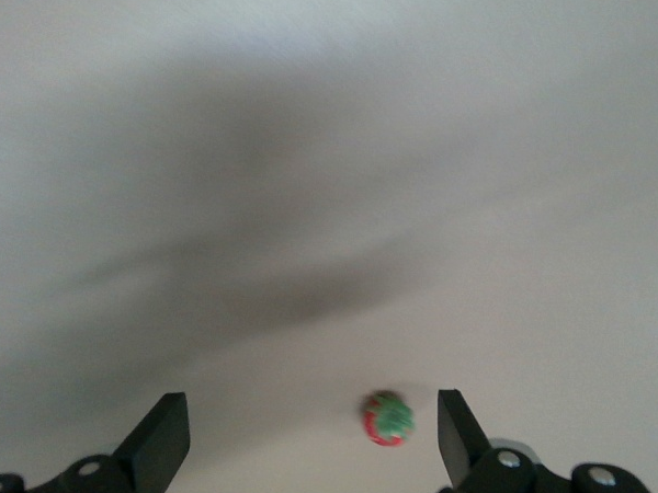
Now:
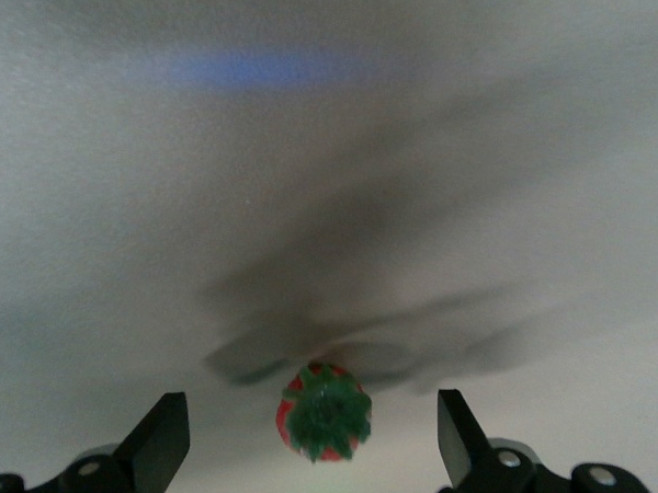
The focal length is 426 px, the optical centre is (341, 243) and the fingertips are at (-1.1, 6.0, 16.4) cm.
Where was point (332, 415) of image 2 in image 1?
[398, 419]
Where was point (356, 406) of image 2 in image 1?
[408, 415]
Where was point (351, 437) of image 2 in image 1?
[407, 431]
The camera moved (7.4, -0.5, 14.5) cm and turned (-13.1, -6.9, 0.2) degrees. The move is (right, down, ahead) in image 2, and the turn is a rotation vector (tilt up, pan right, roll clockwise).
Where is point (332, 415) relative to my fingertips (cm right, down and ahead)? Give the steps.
Same point in image 1: (398, 419)
Lens distortion: small
Without the rotation = (398, 419) rotated by (13.1, 6.9, -0.2) degrees = (447, 315)
Shift in x = 447 - 332 = 115 px
Pixels from centre = 447 - 341 = 106 px
Depth = (focal length * move right - pixels from centre * move ahead) / shift = (426 * 7.4 - 106 * 14.5) / 115 = (3152.4 - 1537) / 115 = 1615.4 / 115 = 14.0 cm
Right of the camera = (x - centre x) * depth / focal length = (332 - 341) * 14.0 / 426 = -0.3 cm
Down from the camera = (y - centre y) * depth / focal length = (415 - 243) * 14.0 / 426 = 5.7 cm
Offset = (right, down, depth) - fingertips = (-0.3, 5.7, 14.0) - (-1.1, 6.0, 16.4) = (0.8, -0.3, -2.4) cm
Is that point where the fingertips would close? yes
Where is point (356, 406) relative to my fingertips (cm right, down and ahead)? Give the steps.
Same point in image 1: (408, 415)
Lens distortion: small
Without the rotation = (408, 415) rotated by (13.1, 6.9, -0.2) degrees = (457, 312)
Shift in x = 457 - 356 = 101 px
Pixels from centre = 457 - 341 = 116 px
Depth = (focal length * move right - pixels from centre * move ahead) / shift = (426 * 7.4 - 116 * 14.5) / 101 = (3152.4 - 1682) / 101 = 1470.4 / 101 = 14.6 cm
Right of the camera = (x - centre x) * depth / focal length = (356 - 341) * 14.6 / 426 = 0.5 cm
Down from the camera = (y - centre y) * depth / focal length = (406 - 243) * 14.6 / 426 = 5.6 cm
Offset = (right, down, depth) - fingertips = (0.5, 5.6, 14.6) - (-1.1, 6.0, 16.4) = (1.6, -0.4, -1.8) cm
Is that point where the fingertips would close? yes
